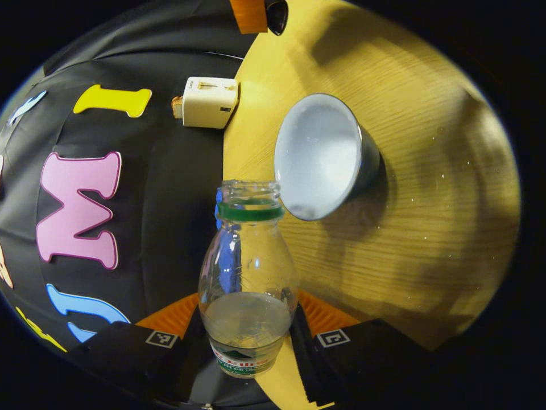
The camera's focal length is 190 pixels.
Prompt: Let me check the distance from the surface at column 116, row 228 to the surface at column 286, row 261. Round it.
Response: around 49 centimeters

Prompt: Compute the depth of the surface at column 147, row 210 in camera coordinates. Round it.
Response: around 42 centimeters

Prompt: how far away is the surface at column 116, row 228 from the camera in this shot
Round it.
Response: around 35 centimeters

